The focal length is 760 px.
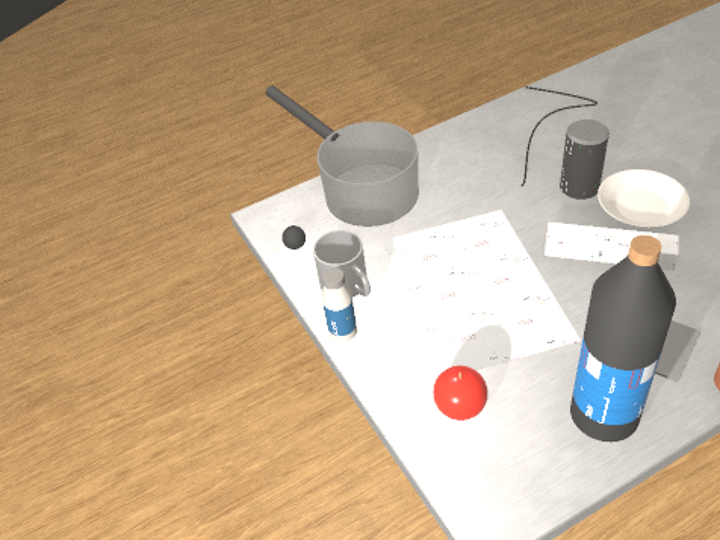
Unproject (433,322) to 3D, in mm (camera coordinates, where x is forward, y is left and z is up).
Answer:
(1135, -109, -79)

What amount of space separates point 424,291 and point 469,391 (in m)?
0.243

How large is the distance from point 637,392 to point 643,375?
0.106 feet

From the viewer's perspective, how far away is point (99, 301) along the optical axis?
8.098 feet

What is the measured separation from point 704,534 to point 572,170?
1033mm

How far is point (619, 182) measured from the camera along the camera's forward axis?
50.65 inches

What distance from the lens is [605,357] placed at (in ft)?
2.823

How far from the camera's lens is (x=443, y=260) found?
122.0 cm

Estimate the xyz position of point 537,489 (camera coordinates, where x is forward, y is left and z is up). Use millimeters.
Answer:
(938, -219, -271)

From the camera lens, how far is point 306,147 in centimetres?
292.6

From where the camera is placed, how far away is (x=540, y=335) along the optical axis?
3.609ft

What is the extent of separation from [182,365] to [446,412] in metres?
1.424

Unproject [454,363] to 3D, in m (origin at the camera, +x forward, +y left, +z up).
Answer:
(1.080, -0.134, -0.133)

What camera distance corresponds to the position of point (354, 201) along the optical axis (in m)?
1.255

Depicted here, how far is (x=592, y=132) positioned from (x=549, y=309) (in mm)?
302

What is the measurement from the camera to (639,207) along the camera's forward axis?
1.254 metres

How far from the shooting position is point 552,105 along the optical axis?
4.847ft
